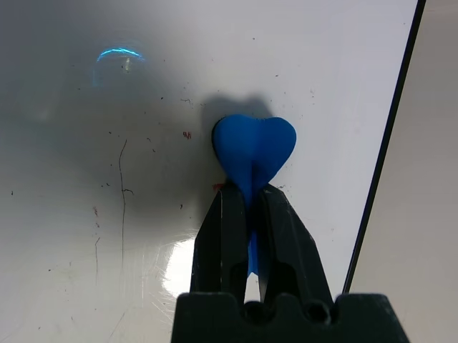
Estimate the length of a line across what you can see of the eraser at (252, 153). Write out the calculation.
Actual size ≈ 3.3 cm
Edges: (215, 125), (276, 172)
Size in the image = sqrt((276 - 215)^2 + (172 - 125)^2) = 77 px
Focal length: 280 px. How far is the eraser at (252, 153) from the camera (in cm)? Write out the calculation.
Distance = focal length * actual size / size in the image = 280 * 3.3 / 77 = 12.0 cm
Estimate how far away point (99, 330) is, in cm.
13.4
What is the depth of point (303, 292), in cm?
7.1
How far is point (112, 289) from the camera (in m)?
0.132
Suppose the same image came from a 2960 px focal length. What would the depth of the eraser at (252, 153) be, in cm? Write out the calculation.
Distance = focal length * actual size / size in the image = 2960 * 3.3 / 77 = 126.9 cm
